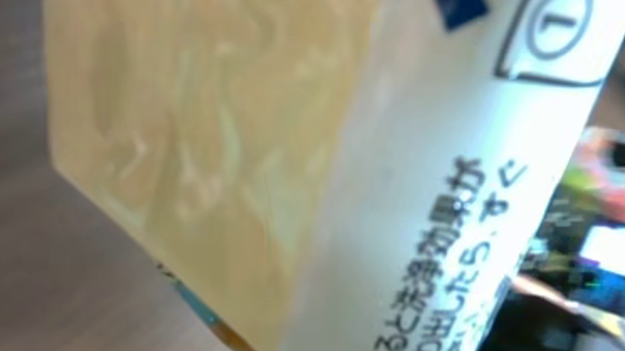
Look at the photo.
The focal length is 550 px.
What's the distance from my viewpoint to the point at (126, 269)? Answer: 0.193 m
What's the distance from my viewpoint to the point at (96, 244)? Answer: 0.178 m
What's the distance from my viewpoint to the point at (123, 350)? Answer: 0.207 m
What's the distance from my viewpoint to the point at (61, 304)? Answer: 0.175 m
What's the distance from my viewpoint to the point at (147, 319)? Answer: 0.212 m
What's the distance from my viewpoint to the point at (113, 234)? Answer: 0.182 m
